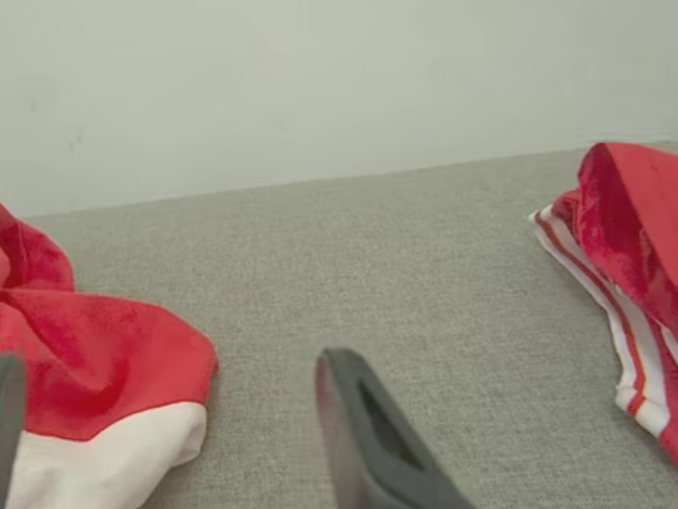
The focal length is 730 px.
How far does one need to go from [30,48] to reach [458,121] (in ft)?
1.219

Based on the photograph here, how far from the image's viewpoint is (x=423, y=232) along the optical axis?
1.310 ft

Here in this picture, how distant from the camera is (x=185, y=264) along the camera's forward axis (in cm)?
37.4

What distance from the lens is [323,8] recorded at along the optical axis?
0.624 meters

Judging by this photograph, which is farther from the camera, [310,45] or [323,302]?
[310,45]

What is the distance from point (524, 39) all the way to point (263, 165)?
23.5cm

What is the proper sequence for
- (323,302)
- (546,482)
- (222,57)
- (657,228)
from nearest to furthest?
1. (546,482)
2. (657,228)
3. (323,302)
4. (222,57)

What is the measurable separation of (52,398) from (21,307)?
4.4cm

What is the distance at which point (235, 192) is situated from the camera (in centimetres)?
48.2

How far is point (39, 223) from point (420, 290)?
256 mm

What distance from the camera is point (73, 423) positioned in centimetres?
22.4

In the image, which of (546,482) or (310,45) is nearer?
(546,482)

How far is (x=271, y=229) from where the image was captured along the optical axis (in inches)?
16.22

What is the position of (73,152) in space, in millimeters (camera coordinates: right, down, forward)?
(-238, -94, 638)

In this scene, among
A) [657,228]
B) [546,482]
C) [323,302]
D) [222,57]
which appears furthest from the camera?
[222,57]

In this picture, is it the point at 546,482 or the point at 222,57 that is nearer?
the point at 546,482

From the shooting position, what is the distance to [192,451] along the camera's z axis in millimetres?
241

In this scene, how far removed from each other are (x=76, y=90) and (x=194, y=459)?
46.1 cm

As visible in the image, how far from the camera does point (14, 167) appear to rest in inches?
24.95

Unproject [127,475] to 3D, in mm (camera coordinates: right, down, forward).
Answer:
(-63, 66, 205)

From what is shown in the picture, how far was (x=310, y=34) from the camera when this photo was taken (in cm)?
63.0

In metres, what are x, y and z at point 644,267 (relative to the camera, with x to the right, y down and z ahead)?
(0.114, 0.006, 0.303)

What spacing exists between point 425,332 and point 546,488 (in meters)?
0.090
